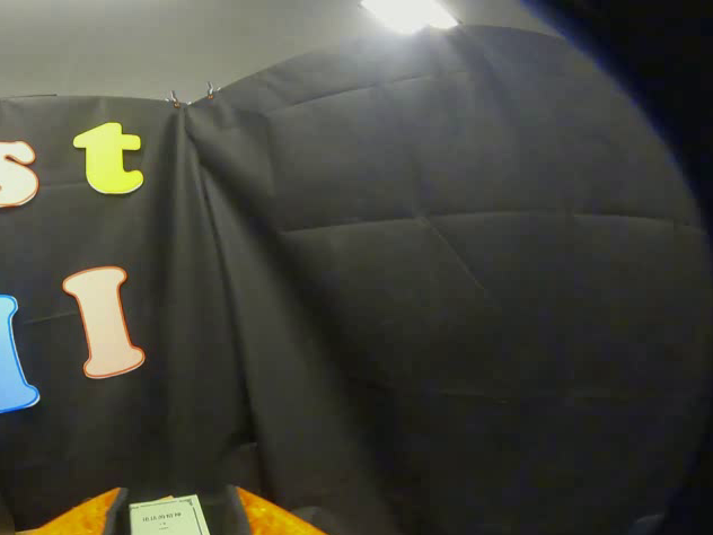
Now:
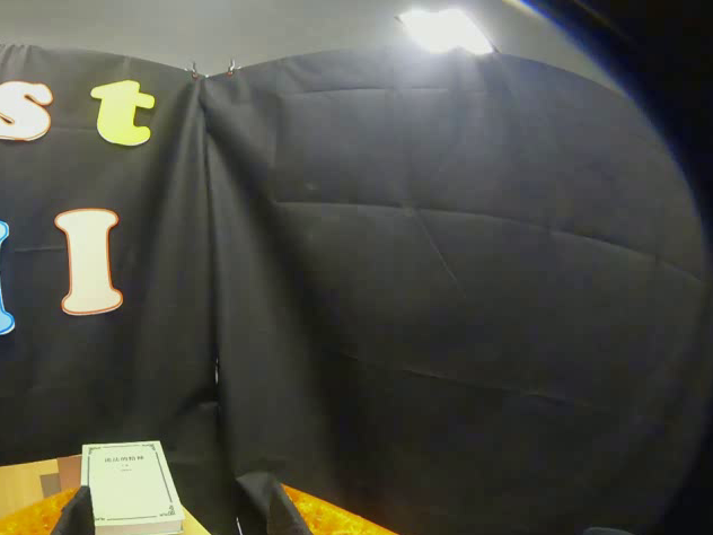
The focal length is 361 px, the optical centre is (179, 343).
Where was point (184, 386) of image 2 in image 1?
[220, 432]
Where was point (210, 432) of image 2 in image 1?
[253, 473]
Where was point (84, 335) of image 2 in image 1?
[110, 396]
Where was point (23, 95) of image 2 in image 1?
[3, 156]
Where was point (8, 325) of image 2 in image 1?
[33, 397]
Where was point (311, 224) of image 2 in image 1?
[323, 250]
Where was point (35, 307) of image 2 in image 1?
[57, 376]
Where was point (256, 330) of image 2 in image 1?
[284, 369]
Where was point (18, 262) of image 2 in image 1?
[33, 333]
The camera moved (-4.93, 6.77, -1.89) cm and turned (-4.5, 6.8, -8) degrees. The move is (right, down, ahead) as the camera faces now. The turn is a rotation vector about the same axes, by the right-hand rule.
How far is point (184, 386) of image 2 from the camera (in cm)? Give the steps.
Same point in image 1: (220, 432)
Lens distortion: too large to triangulate
Depth ≈ 101.8 cm
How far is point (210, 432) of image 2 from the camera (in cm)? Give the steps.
Same point in image 1: (253, 473)
Lens distortion: too large to triangulate
Depth ≈ 102.4 cm
